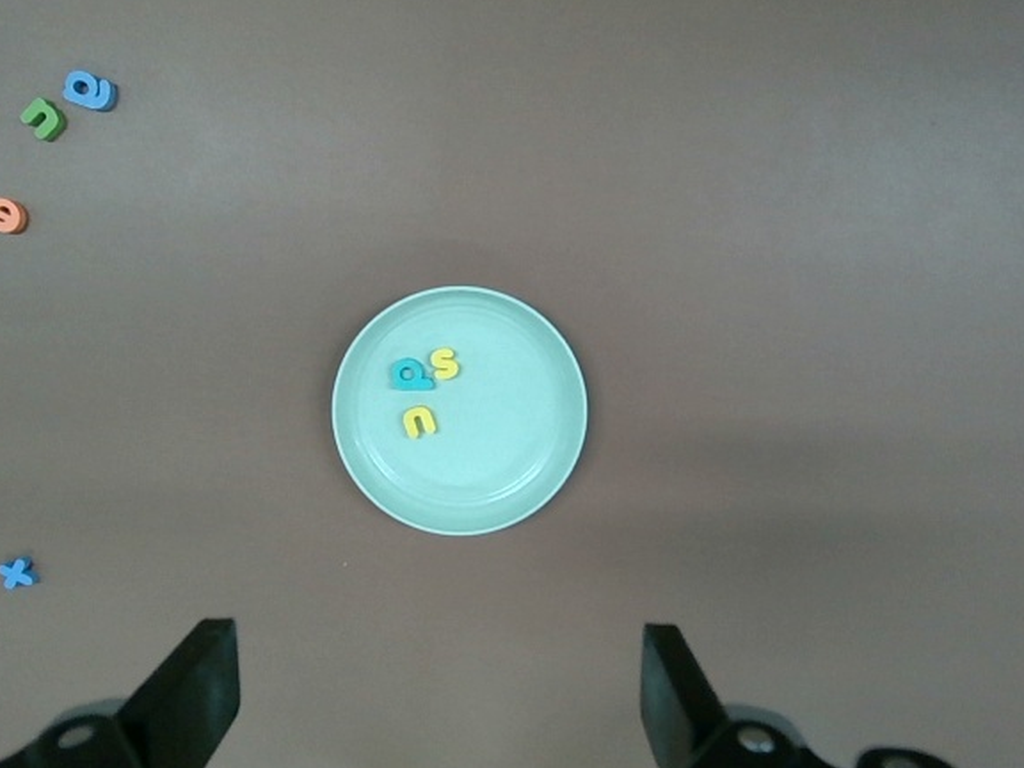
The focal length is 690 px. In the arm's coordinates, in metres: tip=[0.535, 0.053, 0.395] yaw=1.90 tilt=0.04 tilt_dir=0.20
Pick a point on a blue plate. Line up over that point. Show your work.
Blue plate: at (464, 452)
Where the gripper would land: (475, 388)
Offset right in the picture ≈ -0.010 m
Offset up in the picture ≈ -0.053 m
Picture right, in the arm's axes = (cos(yaw), sin(yaw)) = (cos(1.90), sin(1.90)) = (-0.323, 0.946)
Picture up, in the arm's axes = (-sin(yaw), cos(yaw)) = (-0.946, -0.323)
Move = offset right * picture right + offset up * picture up = -0.010 * (-0.323, 0.946) + (-0.053) * (-0.946, -0.323) = (0.053, 0.008) m
Goal = tip + move = (0.535, 0.053) + (0.053, 0.008) = (0.588, 0.061) m
Distance to move = sqrt(0.053^2 + 0.008^2) = 0.054 m
Lined up before moving (within 0.02 m)? 0.054 >= 0.02, so no
